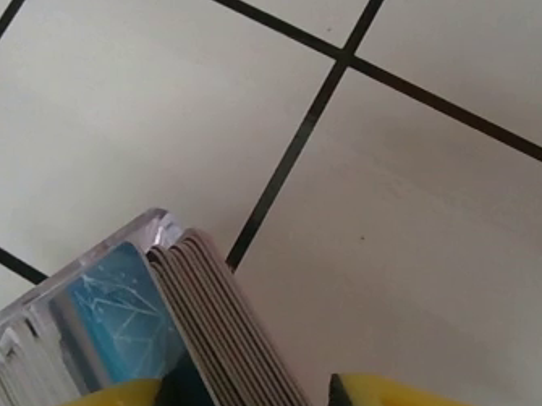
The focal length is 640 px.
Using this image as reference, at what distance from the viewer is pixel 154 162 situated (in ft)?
0.609

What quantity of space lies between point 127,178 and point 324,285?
0.211ft

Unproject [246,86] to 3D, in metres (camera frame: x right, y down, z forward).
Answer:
(-0.007, -0.035, 0.189)

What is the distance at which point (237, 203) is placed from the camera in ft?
0.602

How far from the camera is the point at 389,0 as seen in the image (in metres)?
0.192

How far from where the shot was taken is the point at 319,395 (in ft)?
0.574

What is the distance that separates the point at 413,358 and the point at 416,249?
0.096 ft

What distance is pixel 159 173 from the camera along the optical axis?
0.607ft

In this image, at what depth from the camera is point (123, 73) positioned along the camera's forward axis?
19.0 cm

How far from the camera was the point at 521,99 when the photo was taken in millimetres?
187

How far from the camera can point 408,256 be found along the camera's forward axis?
18.0 cm

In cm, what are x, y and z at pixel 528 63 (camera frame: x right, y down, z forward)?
(7.5, -4.1, 18.8)

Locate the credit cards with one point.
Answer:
(230,345)

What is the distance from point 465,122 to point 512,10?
0.038 m
